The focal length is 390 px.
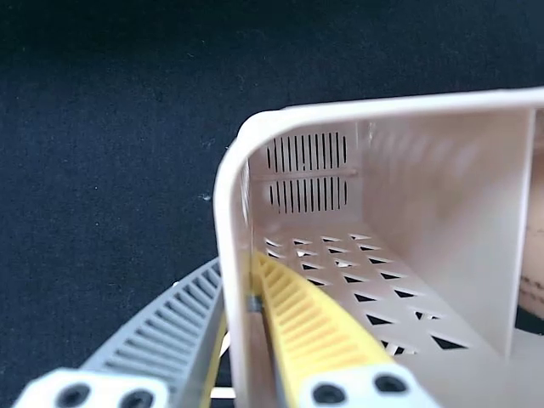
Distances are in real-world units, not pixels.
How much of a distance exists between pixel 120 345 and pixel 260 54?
0.242m

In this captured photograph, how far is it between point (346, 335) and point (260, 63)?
236mm

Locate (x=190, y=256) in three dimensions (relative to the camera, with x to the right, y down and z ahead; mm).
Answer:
(-55, 44, 297)

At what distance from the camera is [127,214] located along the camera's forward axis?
294 mm

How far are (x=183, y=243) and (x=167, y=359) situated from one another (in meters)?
0.216

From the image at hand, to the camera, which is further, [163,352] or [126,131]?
[126,131]

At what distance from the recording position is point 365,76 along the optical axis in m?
0.279

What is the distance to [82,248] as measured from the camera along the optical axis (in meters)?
0.295

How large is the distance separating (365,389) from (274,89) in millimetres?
244

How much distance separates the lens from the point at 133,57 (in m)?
0.286

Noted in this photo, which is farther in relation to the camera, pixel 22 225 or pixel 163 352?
pixel 22 225

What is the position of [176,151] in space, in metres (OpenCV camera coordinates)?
(-0.066, -0.036, 0.293)

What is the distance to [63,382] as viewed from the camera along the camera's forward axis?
7.2 centimetres

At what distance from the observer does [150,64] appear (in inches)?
11.29

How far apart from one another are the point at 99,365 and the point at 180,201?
21.7 centimetres

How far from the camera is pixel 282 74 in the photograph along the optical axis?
0.933ft

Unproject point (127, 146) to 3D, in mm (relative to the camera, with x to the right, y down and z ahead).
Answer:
(-102, -40, 292)

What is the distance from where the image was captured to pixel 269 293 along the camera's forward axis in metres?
0.109

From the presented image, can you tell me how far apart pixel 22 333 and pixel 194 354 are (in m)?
0.283

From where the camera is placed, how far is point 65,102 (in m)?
0.289

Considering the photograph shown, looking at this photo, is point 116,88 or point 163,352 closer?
point 163,352
